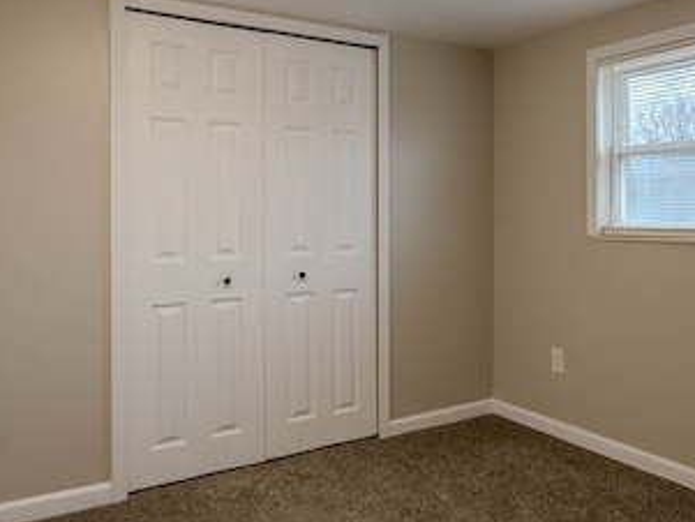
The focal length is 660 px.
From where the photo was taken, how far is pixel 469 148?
13.0 ft

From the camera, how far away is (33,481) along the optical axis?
2998 millimetres

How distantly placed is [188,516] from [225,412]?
568mm

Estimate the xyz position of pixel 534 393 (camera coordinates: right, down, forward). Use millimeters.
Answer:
(1110, 769, 3854)

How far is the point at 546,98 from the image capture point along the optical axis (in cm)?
362

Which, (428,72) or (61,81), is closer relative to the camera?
(61,81)

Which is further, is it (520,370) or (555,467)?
(520,370)

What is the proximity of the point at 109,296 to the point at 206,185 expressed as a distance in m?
0.66

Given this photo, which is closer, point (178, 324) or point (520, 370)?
point (178, 324)

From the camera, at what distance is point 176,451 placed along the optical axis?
10.8 feet

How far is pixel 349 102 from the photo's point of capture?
361 cm

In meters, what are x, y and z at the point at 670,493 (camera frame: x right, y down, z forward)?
(1.45, 1.03, 2.90)

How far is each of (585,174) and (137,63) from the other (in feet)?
7.47

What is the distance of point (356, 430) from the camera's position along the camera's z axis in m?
3.76

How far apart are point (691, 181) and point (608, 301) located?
0.75 m

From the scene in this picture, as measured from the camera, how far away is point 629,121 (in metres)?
3.20

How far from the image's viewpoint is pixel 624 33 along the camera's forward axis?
3105mm

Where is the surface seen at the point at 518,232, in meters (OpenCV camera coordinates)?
(1.04, -0.18, 3.90)

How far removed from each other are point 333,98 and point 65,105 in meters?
1.30

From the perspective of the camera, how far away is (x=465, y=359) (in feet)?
13.3

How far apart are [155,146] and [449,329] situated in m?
1.95
